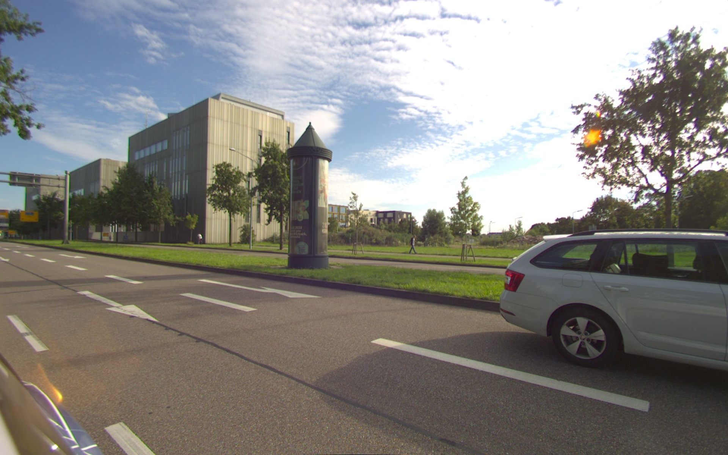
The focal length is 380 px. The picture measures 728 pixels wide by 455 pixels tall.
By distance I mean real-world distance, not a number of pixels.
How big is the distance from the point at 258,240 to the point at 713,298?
68966 millimetres

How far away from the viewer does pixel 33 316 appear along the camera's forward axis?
260 inches

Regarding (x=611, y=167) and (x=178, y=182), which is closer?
(x=611, y=167)

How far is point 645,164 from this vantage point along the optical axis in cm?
1816

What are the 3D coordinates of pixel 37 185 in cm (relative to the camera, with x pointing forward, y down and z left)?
(3549, -374, 3009)

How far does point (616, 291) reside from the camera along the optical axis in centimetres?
390

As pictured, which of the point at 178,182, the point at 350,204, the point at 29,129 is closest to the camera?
the point at 29,129

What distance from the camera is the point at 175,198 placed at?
69.1 meters

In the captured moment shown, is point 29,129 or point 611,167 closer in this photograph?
point 29,129

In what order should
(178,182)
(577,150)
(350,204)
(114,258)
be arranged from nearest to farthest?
(577,150) < (114,258) < (350,204) < (178,182)

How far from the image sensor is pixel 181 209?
67689 mm

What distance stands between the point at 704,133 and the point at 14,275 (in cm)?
2845

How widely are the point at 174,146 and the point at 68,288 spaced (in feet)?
225

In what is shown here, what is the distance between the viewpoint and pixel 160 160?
75.1 m

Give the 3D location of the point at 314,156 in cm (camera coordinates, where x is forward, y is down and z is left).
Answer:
(1359, -243, 159)

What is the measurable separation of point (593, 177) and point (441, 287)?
16.1 m

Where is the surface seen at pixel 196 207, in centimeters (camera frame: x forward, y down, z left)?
(6370, -314, 2720)

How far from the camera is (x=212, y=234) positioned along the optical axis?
205 ft

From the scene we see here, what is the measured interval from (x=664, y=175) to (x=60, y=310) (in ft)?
74.4

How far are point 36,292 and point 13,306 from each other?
207cm

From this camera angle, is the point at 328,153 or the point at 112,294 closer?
the point at 112,294

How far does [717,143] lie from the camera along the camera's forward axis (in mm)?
16389

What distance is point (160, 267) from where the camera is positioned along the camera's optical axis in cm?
1659
